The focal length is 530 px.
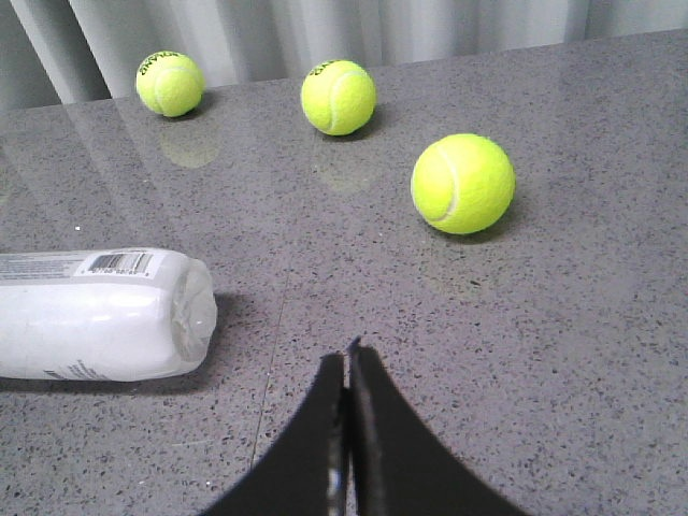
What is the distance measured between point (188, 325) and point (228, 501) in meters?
0.24

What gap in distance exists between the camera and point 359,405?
0.292 feet

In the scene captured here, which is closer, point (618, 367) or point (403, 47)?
point (618, 367)

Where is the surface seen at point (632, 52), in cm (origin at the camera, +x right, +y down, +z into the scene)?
(29.8, -19.7, 54.5)

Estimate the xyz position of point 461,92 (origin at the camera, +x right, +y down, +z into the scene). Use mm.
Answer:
(121, -152, 530)

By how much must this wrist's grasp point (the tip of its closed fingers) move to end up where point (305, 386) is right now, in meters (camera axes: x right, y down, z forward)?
(-0.022, 0.045, 0.174)

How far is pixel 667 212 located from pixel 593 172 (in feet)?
0.20

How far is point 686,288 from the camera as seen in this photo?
30.5 centimetres

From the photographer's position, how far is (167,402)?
0.30m

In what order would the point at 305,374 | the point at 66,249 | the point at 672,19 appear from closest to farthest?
1. the point at 305,374
2. the point at 66,249
3. the point at 672,19

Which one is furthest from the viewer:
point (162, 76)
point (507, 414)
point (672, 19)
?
point (672, 19)

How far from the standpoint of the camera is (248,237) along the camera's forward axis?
0.40m

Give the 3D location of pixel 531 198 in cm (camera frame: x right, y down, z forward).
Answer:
(13.9, -3.4, 38.8)

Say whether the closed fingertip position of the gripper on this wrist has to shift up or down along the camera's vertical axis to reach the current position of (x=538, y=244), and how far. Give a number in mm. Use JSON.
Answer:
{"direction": "up", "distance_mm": 33}

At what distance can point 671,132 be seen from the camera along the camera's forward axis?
16.78 inches

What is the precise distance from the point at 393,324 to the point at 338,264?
67 mm

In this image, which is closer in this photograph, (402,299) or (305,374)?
(305,374)

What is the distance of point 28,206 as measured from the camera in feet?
1.58

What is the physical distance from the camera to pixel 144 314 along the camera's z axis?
26.5cm

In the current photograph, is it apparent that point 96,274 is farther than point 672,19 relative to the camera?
No

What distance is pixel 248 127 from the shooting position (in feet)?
1.78

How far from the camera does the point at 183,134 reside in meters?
0.55

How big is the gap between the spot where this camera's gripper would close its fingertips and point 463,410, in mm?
169

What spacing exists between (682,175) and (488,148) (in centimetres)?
15.7

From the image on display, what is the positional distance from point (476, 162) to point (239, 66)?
1.280ft

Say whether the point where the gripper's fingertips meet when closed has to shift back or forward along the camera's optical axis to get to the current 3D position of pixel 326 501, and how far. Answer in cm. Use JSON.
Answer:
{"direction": "back", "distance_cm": 5.3}

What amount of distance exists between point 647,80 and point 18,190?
1.966ft
